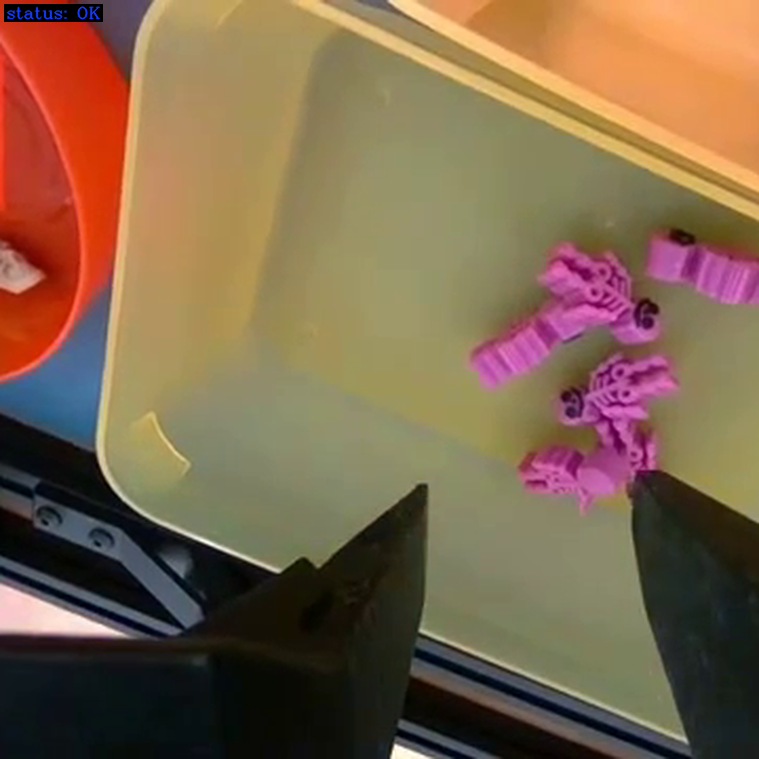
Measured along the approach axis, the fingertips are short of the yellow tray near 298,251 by 102 mm.
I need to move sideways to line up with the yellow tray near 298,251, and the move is 55 mm left.
